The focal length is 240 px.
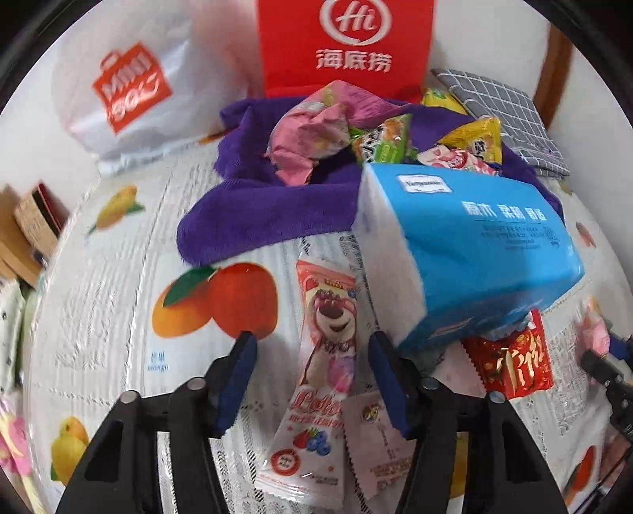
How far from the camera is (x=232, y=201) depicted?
5.12 inches

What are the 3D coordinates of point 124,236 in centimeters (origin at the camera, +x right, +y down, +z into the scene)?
(-16.8, -3.4, 16.7)

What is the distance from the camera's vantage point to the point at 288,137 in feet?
0.501

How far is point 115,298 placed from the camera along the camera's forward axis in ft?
0.442

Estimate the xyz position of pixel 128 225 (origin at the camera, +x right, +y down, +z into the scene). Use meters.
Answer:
(-0.171, -0.045, 0.174)

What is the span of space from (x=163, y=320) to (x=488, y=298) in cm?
17.0

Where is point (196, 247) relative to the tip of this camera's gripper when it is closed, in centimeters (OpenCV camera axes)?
(-7.2, -5.2, 0.9)

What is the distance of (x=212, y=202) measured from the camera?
0.424 ft

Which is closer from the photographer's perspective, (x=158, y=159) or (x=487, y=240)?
(x=487, y=240)

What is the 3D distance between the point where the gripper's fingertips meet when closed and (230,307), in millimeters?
50

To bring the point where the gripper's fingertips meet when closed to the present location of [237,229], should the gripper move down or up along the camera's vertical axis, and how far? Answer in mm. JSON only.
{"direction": "up", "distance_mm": 62}

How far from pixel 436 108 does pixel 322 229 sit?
0.292 m

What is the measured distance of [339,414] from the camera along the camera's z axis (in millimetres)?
101

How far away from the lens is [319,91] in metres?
0.149

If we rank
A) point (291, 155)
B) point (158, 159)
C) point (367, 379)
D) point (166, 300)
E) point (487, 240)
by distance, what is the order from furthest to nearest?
point (158, 159)
point (291, 155)
point (166, 300)
point (367, 379)
point (487, 240)

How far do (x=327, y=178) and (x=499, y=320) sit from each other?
16.5 centimetres

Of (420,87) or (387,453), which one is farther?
(420,87)

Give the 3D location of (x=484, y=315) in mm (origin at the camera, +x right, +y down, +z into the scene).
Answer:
(79, 19, 91)

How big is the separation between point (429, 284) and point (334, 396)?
6.7 cm

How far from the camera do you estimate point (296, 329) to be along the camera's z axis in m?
0.128

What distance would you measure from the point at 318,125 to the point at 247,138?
7.4 centimetres

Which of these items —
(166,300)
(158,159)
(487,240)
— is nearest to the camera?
(487,240)

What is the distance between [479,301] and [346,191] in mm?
95

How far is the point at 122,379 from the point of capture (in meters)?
0.105

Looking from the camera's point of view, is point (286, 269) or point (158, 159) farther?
point (158, 159)

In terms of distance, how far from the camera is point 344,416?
10.1 centimetres

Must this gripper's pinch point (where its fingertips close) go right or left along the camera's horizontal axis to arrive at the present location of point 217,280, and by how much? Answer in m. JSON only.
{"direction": "left", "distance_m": 0.059}
